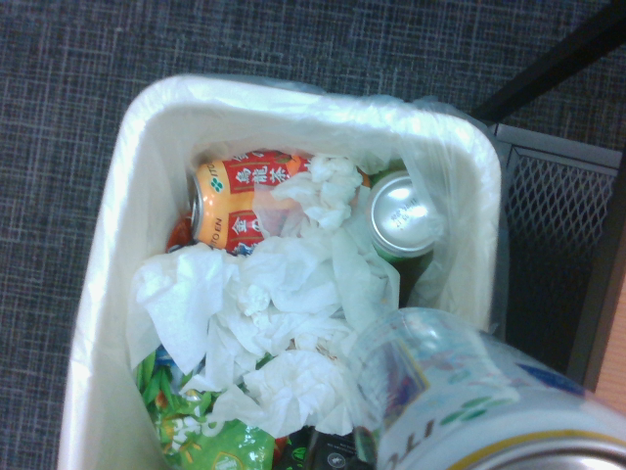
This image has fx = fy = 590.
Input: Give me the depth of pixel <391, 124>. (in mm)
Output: 371 mm, roughly.
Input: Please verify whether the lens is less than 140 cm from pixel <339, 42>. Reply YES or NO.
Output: YES
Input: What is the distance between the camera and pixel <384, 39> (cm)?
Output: Depth: 56.6 cm.
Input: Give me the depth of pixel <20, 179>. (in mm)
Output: 565 mm from the camera.
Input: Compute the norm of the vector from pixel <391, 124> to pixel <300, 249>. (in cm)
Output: Around 11.7 cm.
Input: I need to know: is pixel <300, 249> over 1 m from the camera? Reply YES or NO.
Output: NO
